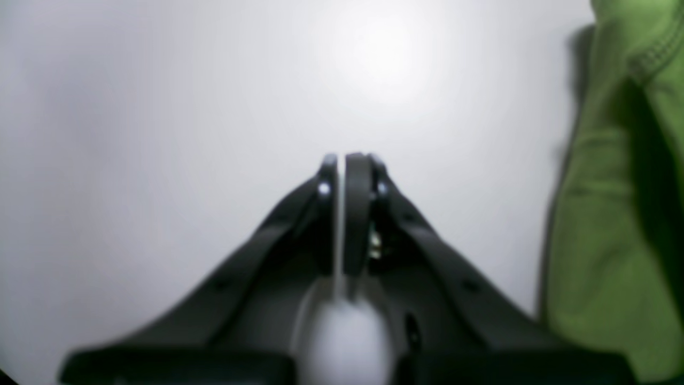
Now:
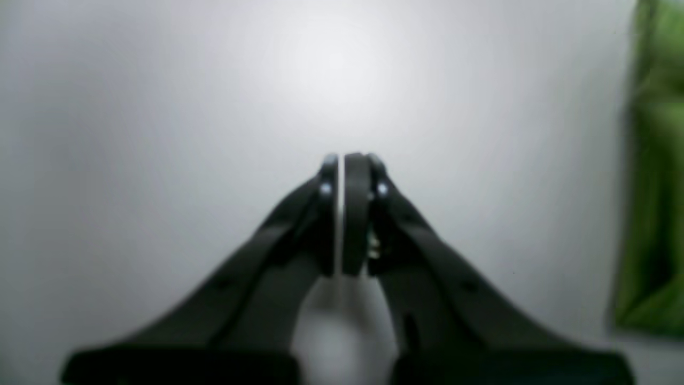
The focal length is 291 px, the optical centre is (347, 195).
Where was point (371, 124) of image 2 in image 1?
[358, 43]
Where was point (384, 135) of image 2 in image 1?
[374, 55]
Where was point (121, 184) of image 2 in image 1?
[81, 110]
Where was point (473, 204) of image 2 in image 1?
[492, 150]
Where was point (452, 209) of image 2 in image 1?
[460, 155]
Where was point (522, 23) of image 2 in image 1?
out of view
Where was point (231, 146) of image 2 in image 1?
[193, 69]
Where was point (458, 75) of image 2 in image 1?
out of view
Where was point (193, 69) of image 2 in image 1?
out of view
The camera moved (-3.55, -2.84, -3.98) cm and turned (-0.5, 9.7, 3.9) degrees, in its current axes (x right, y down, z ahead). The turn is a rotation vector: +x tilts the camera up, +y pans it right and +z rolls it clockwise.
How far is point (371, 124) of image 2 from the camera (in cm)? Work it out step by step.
Same point in image 1: (358, 43)
Lens distortion: small
Without the rotation = (358, 43) rotated by (0.5, -9.7, -3.9) degrees = (298, 39)
Parallax in y = 39 - 124 = -85 px
Pixels from centre = 39 - 195 = -156 px
Depth = (focal length * move down - pixels from centre * move ahead) / parallax = (291 * (-2.84) - (-156) * (-3.98)) / (-85) = (-826.44 - 620.88) / (-85) = -1447.32 / (-85) = 17.0 cm
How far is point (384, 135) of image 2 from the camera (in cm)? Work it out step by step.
Same point in image 1: (374, 55)
Lens distortion: small
Without the rotation = (374, 55) rotated by (0.5, -9.7, -3.9) degrees = (315, 52)
Parallax in y = 52 - 135 = -83 px
Pixels from centre = 52 - 195 = -143 px
Depth = (focal length * move down - pixels from centre * move ahead) / parallax = (291 * (-2.84) - (-143) * (-3.98)) / (-83) = (-826.44 - 569.14) / (-83) = -1395.58 / (-83) = 16.8 cm
